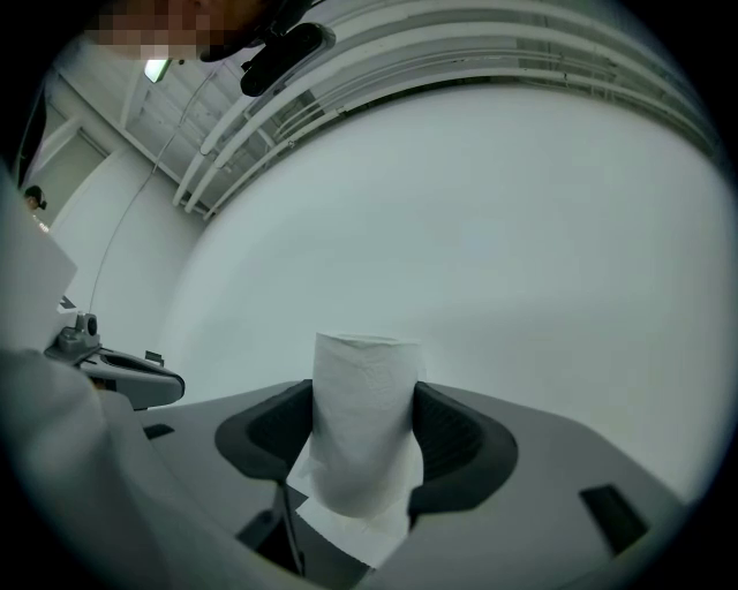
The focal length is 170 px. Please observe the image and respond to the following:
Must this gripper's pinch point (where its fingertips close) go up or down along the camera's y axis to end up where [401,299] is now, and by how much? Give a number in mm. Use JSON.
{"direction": "up", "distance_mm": 51}

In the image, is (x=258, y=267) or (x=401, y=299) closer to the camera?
(x=401, y=299)

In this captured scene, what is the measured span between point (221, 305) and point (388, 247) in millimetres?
427

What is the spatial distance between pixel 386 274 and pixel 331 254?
0.10 meters

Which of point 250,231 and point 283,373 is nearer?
point 283,373

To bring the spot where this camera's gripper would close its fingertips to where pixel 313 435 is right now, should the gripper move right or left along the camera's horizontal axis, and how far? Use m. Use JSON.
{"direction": "left", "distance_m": 0.026}

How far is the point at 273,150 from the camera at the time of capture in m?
0.89

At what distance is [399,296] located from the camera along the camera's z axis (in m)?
0.19

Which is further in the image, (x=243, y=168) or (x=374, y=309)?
(x=243, y=168)

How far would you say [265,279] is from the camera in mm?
315

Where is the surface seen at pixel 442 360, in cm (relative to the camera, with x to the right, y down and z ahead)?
(6.6, 5.7, 14.6)

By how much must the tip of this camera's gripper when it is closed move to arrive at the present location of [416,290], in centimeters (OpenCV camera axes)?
(5.8, -5.9, 7.6)

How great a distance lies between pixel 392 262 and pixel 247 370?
28.2 centimetres

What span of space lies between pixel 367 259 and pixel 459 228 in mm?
123

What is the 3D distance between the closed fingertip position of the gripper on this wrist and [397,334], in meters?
0.08

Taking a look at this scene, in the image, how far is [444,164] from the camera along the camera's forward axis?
0.832ft

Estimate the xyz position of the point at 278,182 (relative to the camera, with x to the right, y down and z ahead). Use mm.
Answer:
(-404, -511, 644)

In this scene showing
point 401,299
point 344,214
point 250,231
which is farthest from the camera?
point 250,231

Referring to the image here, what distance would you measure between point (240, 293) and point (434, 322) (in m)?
0.40

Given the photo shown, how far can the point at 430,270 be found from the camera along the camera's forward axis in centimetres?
18.5

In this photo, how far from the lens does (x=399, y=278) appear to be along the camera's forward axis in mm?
197

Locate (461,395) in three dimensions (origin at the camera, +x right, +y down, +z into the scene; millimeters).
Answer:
(39, 42, 63)

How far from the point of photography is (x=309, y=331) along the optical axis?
0.715 feet

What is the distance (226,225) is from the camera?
0.74 meters

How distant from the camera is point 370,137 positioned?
0.46 meters

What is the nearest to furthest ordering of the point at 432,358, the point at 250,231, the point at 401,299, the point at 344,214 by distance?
the point at 432,358 < the point at 401,299 < the point at 344,214 < the point at 250,231

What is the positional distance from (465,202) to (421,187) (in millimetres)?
81
